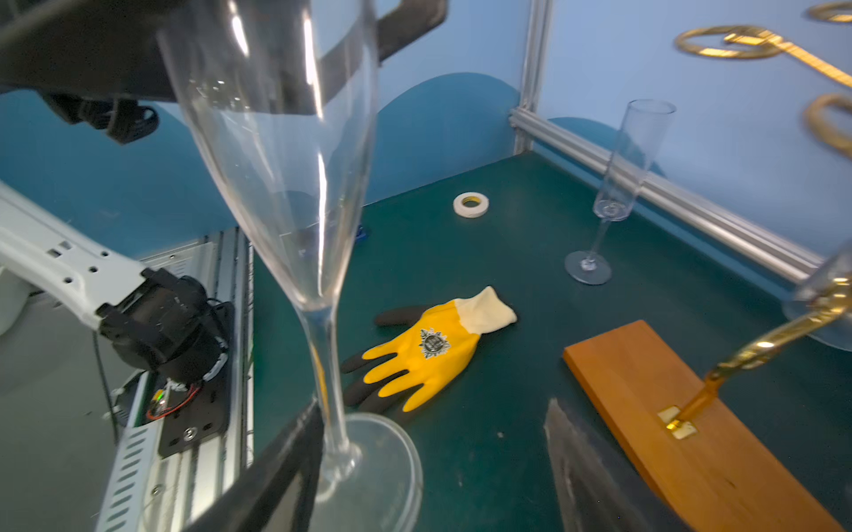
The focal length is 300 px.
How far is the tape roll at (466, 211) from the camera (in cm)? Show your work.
Real span: about 7.7 cm
Edge pixels: (453, 205), (488, 205)
Apparent span = 488 - 453 = 35 px
Depth = focal length * real span / apparent span = 300 * 7.7 / 35 = 66.0 cm
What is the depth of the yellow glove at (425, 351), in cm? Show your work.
Real span: about 8.3 cm
Edge pixels: (411, 328), (446, 384)
Apparent span = sqrt((446 - 411)^2 + (384 - 328)^2) = 66 px
Depth = focal length * real span / apparent span = 300 * 8.3 / 66 = 37.7 cm
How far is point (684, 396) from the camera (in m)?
0.339
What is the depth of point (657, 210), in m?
0.556
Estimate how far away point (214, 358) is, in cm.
40.3
